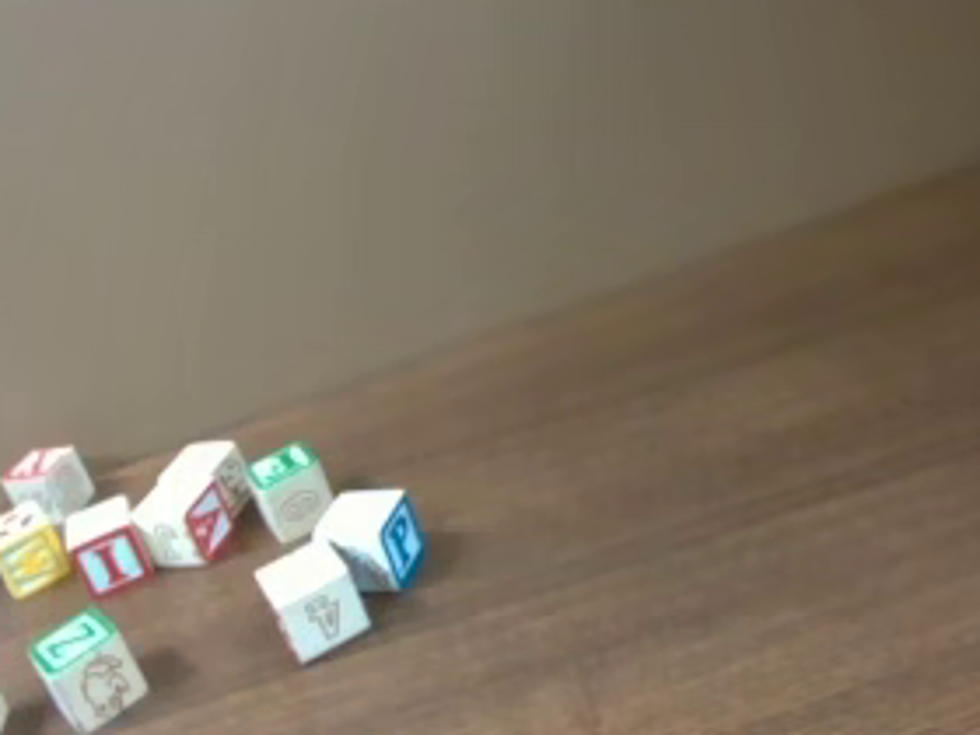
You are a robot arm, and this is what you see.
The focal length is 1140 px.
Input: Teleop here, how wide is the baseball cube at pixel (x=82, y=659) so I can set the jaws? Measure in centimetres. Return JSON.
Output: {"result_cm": 3.2}
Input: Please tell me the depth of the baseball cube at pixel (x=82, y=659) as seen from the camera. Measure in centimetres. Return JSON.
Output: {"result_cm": 42.8}
